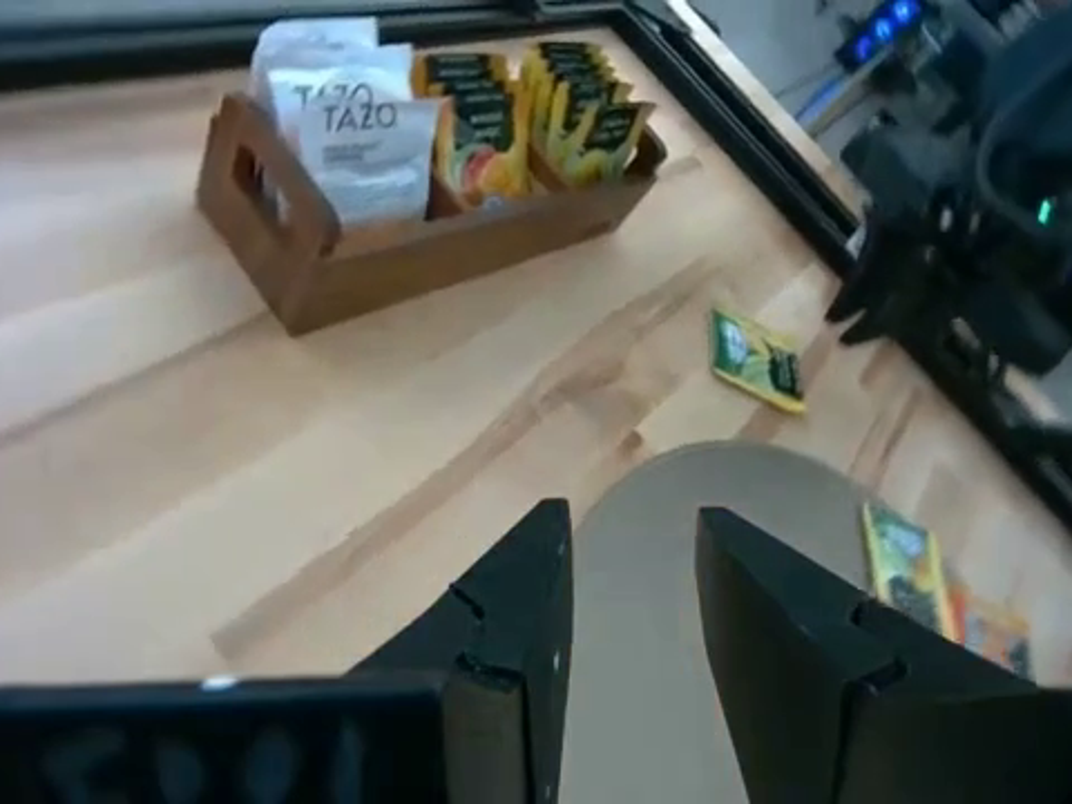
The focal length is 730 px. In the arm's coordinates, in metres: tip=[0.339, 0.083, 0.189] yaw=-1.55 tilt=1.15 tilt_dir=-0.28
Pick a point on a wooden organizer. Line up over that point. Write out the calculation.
Wooden organizer: pixel (331, 275)
Where the gripper would land: (295, 786)
Gap right in the picture ≈ -0.042 m (as if seen from straight overhead; perspective puts the point's pixel right of the landing spot)
Gap up in the picture ≈ 0.173 m
Picture right, in the arm's axes = (cos(yaw), sin(yaw)) = (cos(-1.55), sin(-1.55)) = (0.021, -1.000)
Picture up, in the arm's axes = (-sin(yaw), cos(yaw)) = (1.000, 0.021)
Move = gap right × picture right + gap up × picture up = -0.042 × (0.021, -1.000) + 0.173 × (1.000, 0.021) = (0.172, 0.046) m
New position = tip + move = (0.339, 0.083) + (0.172, 0.046) = (0.511, 0.129) m
Distance to move = √(0.172² + 0.046²) = 0.178 m
Already lined up (within 0.02 m)? 0.178 ≥ 0.02, so no
